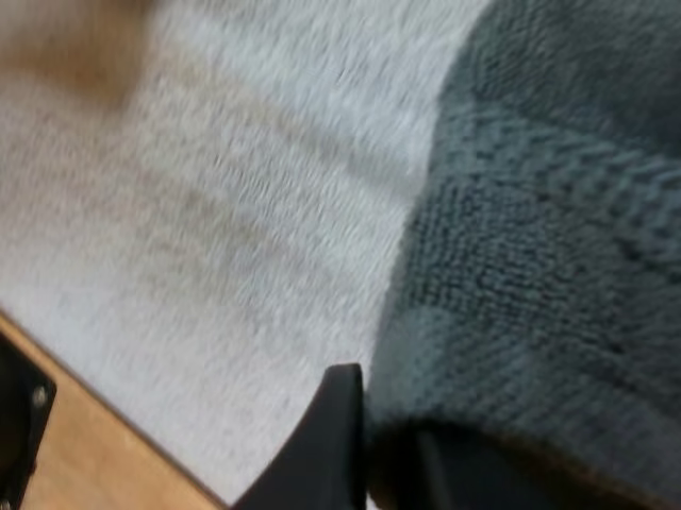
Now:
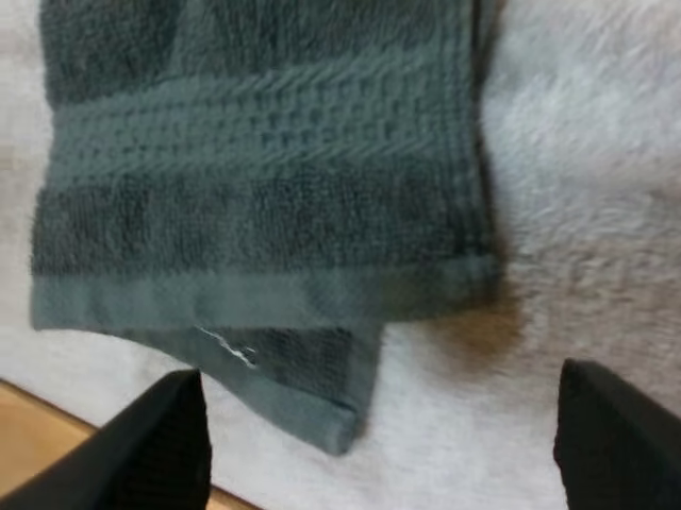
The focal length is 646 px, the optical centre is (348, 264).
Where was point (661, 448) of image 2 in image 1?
on the gripper
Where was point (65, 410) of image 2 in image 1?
[197, 482]
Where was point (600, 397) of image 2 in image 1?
on the gripper
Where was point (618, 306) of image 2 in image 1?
out of view
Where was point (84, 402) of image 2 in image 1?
[227, 483]
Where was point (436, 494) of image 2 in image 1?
out of view
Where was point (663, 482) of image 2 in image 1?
on the gripper
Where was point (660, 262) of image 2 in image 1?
out of view
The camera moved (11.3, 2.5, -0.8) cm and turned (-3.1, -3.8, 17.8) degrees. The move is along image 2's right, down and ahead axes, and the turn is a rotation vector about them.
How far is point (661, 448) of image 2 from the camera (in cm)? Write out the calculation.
Same point in image 1: it moves with the camera, so can't triangulate
Depth: about 7.9 cm
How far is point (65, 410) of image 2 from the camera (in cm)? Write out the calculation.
Same point in image 1: (197, 482)
Lens distortion: small
Without the rotation = (197, 482) rotated by (3.1, 3.8, -17.8) degrees = (309, 470)
Parallax in x = 309 - 65 = 244 px
Pixels from centre = 309 - 348 = -39 px
Depth = (focal length * move right - pixels from centre * move ahead) / parallax = (646 * 11.3 - (-39) * (-0.8)) / 244 = (7299.8 - 31.2) / 244 = 7268.6 / 244 = 29.8 cm
